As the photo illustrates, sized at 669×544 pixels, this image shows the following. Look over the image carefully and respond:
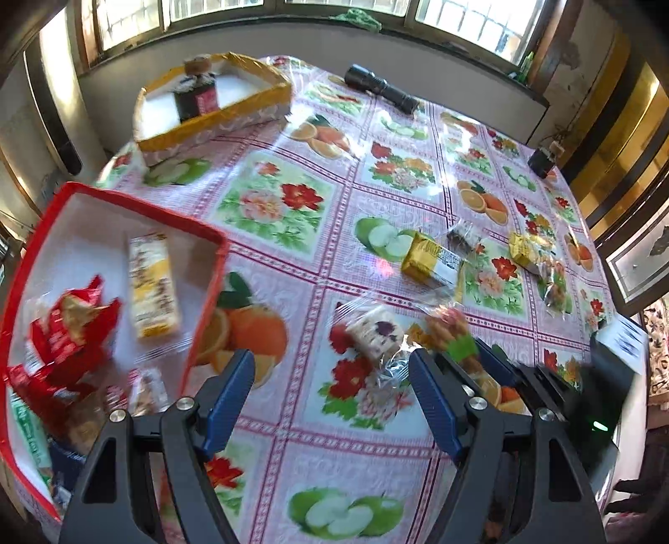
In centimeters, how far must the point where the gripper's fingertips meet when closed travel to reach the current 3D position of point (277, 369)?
6.3

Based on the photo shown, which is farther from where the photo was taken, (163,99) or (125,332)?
(163,99)

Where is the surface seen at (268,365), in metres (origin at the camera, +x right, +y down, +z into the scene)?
(-0.045, 0.058, 0.172)

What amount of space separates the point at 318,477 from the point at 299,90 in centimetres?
46.5

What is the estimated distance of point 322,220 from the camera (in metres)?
0.235

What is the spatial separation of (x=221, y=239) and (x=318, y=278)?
0.085 meters

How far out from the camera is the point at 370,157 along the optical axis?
296 millimetres

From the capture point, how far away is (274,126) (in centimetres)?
25.6

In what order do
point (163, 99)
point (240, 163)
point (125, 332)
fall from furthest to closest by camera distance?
point (163, 99) > point (240, 163) > point (125, 332)

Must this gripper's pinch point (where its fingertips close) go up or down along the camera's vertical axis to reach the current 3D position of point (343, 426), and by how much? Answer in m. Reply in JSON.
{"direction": "down", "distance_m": 0.069}

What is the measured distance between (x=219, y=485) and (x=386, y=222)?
274 millimetres

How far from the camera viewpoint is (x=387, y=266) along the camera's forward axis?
22.7 cm

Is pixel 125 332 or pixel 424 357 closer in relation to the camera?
pixel 424 357

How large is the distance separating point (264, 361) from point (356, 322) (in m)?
0.072

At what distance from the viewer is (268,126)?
253 mm

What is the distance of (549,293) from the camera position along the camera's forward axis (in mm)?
235

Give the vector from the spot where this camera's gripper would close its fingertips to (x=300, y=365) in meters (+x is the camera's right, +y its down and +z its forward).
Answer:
(-0.022, 0.025, 0.049)

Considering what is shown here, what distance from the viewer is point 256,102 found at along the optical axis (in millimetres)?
217

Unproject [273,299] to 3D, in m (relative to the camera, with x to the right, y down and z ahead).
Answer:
(-0.044, 0.013, 0.192)

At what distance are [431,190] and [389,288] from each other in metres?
0.154

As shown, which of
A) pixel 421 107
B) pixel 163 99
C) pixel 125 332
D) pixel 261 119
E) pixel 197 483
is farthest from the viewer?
pixel 421 107

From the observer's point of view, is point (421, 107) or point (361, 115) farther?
point (421, 107)

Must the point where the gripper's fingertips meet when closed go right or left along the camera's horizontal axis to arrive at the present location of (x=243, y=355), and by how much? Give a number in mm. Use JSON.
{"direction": "left", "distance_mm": 37}

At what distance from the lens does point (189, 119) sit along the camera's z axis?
232 millimetres

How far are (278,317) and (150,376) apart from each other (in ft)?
0.335

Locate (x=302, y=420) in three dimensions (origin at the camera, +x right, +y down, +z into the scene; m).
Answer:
(-0.021, 0.097, 0.163)

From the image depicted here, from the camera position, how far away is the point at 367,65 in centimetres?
80.8
